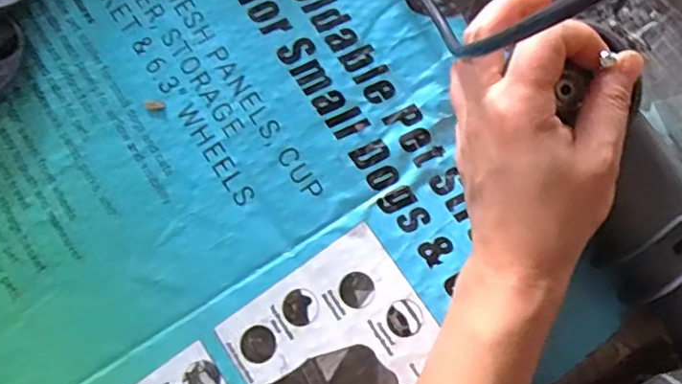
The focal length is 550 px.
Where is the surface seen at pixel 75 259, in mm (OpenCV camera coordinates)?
(-146, 36, 317)

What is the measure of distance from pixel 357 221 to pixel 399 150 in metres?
0.05

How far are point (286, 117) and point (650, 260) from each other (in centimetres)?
20.8

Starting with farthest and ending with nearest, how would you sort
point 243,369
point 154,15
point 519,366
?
point 154,15 → point 243,369 → point 519,366

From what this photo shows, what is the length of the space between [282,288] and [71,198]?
129mm

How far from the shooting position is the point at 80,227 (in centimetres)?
31.8

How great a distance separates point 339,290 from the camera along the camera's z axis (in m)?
0.30

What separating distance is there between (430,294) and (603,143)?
119 millimetres

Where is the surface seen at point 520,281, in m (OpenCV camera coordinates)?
(0.080, 0.039, 0.243)

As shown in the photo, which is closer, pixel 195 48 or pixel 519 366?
pixel 519 366

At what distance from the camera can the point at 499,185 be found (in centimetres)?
24.5

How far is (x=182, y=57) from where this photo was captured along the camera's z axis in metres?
0.33

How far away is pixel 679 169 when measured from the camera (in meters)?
0.26

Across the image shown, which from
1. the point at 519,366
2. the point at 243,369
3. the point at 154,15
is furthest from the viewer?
the point at 154,15

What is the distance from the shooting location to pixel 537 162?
0.764 ft

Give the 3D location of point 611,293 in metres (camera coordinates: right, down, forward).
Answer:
(0.141, 0.053, 0.283)

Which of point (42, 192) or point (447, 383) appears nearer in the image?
point (447, 383)

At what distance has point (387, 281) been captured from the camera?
0.992 ft

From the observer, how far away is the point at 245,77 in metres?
0.32

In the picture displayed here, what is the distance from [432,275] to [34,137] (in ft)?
0.79

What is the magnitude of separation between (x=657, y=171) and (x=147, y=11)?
0.30m

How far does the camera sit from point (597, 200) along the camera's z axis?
0.24m
